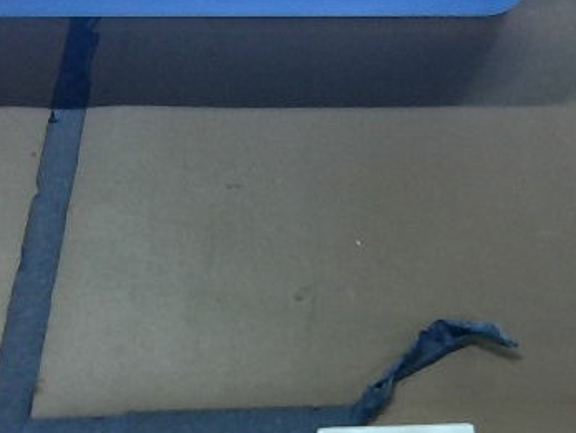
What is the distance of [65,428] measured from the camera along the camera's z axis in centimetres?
17.6

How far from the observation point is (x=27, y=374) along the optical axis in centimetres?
18.4

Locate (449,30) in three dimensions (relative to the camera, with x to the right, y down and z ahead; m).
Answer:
(0.052, -0.059, 0.249)

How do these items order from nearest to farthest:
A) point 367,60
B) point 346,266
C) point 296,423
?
point 296,423 → point 346,266 → point 367,60

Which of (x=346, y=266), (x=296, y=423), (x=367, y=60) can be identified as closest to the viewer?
(x=296, y=423)

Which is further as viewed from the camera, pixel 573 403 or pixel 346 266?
pixel 346 266

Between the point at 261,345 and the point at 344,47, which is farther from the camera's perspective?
the point at 344,47

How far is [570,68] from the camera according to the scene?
23.9cm

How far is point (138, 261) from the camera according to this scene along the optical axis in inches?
7.94

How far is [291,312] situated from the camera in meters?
0.192

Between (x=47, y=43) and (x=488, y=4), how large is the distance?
0.136 meters

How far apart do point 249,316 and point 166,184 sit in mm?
47

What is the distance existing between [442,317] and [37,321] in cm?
10.0

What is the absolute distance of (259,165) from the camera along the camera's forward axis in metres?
0.219

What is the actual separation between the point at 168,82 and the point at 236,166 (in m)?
0.039

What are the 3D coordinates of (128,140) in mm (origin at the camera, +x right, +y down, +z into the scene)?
(-45, -21, 225)

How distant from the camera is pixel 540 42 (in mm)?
246

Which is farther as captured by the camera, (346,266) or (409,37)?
(409,37)

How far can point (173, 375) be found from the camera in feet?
0.601

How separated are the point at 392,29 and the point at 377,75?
0.071 ft

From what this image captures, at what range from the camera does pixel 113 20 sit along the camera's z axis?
0.253 metres

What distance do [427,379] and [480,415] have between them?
15mm

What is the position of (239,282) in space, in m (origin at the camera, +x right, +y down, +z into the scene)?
(-0.012, 0.017, 0.197)
